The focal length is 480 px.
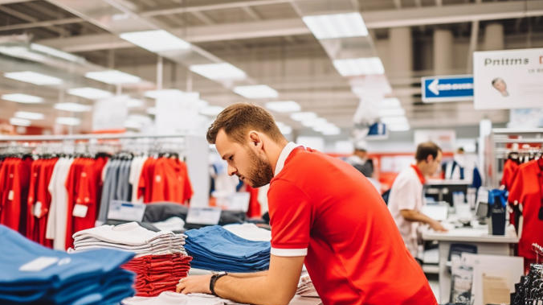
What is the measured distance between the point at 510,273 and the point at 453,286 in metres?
0.51

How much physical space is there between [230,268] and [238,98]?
13.6 metres

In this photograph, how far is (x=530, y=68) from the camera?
205 inches

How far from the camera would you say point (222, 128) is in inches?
69.3

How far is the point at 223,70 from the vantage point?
9073mm

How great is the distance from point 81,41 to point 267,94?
4386mm

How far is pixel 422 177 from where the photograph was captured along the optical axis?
5518mm

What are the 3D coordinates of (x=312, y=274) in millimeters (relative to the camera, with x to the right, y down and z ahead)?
(144, 425, 1664)

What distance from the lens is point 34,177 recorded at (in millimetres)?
5440

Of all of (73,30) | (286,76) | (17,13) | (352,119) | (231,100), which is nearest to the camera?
(17,13)

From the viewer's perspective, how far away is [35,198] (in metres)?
5.53

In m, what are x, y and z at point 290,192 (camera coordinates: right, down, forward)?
(0.06, 0.13, 1.55)

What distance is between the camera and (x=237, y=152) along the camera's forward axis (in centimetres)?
176

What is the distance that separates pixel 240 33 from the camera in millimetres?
8632

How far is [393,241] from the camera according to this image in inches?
63.5

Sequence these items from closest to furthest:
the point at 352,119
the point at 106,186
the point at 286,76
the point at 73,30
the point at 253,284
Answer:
the point at 253,284 < the point at 106,186 < the point at 73,30 < the point at 286,76 < the point at 352,119

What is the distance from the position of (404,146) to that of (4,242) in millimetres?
20907

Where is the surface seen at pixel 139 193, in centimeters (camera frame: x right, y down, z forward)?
(-146, 45, 529)

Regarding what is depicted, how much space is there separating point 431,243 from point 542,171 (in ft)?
9.92

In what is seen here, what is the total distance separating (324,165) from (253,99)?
11.4 m

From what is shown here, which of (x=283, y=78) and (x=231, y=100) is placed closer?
(x=283, y=78)

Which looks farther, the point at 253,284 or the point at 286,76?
the point at 286,76

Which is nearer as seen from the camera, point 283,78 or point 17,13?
point 17,13
